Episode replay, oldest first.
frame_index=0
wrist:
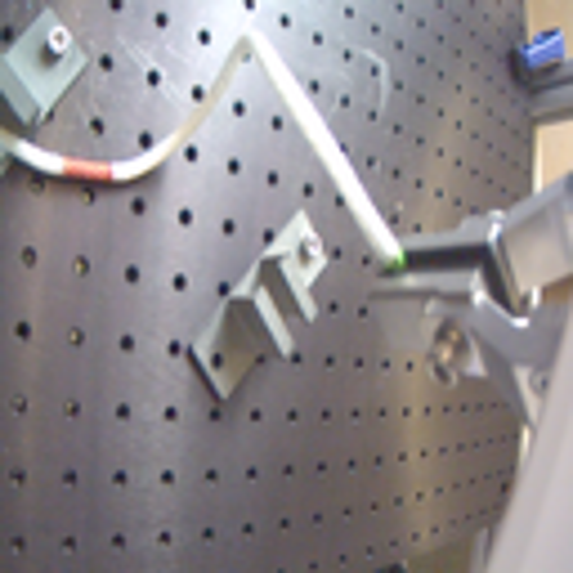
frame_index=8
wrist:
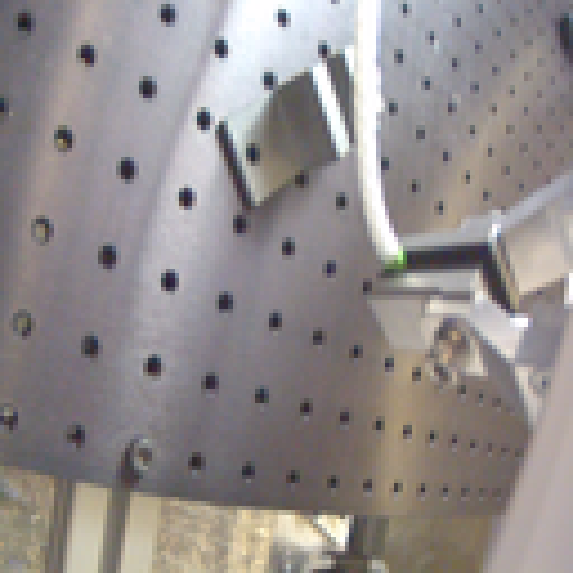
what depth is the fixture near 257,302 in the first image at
22.4 centimetres

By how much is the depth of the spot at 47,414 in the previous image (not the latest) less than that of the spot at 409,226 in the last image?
6.3 centimetres

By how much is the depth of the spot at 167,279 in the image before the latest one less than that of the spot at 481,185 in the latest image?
7.1 centimetres

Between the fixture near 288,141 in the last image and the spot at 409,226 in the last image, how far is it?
8.9 centimetres

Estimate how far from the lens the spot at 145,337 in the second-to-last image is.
22.1 centimetres

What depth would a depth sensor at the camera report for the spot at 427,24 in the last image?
26.3 centimetres

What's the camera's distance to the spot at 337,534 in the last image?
111.5 centimetres

